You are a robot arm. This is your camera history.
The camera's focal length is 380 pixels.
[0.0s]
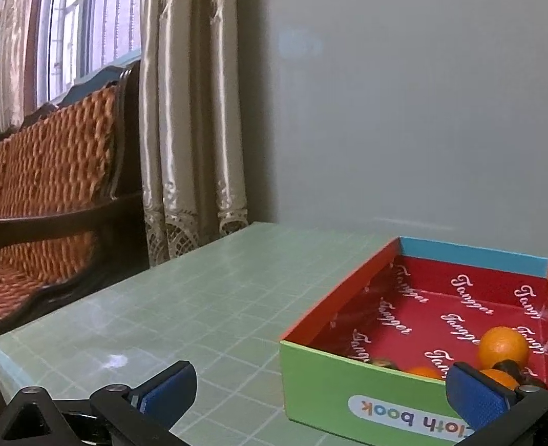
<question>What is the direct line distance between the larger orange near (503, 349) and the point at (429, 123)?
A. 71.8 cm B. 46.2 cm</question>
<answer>B.</answer>
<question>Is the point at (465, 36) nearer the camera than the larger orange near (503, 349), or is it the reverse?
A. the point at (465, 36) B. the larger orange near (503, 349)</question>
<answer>B.</answer>
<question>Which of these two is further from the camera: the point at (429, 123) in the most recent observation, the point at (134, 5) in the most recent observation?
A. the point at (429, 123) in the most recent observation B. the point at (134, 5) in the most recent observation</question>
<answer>B.</answer>
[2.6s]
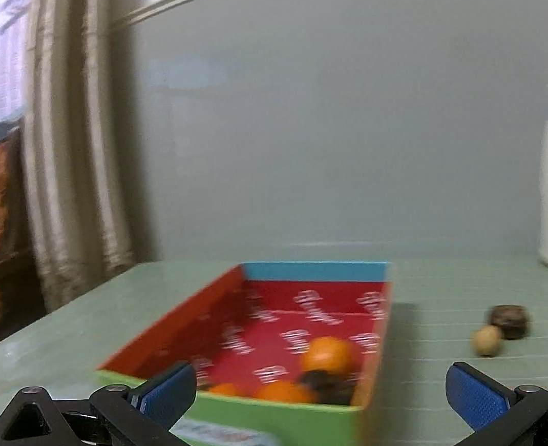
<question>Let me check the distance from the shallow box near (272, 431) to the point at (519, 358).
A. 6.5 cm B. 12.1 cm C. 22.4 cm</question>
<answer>C.</answer>
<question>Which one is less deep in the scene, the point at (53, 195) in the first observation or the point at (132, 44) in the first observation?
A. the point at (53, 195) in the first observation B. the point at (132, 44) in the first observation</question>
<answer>A.</answer>
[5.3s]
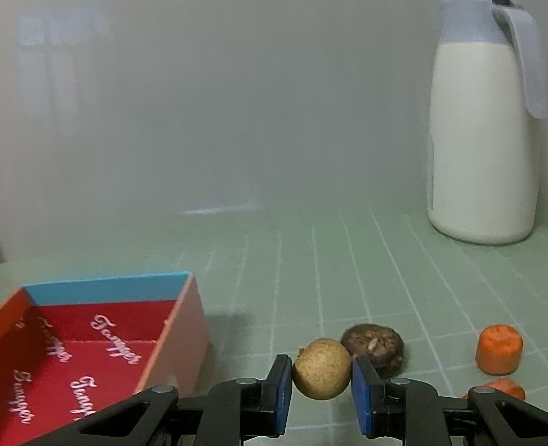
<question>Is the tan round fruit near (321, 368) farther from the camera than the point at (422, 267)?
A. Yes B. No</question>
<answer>B.</answer>
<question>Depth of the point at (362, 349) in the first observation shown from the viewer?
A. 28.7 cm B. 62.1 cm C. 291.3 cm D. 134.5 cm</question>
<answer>A.</answer>
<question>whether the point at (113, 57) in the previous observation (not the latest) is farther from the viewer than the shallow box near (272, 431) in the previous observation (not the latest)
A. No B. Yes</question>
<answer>B.</answer>
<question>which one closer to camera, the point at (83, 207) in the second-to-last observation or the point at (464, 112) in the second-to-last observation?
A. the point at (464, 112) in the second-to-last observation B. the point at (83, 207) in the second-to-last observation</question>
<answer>A.</answer>
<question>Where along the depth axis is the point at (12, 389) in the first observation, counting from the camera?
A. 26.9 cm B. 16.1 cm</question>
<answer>A.</answer>
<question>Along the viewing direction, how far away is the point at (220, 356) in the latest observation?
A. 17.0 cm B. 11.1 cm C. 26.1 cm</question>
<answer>C.</answer>
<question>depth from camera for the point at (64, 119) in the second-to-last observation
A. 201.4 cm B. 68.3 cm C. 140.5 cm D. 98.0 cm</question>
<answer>B.</answer>
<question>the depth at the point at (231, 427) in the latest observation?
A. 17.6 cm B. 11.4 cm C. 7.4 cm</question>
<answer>C.</answer>
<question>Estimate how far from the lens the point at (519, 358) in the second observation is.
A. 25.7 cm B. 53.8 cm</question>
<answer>A.</answer>
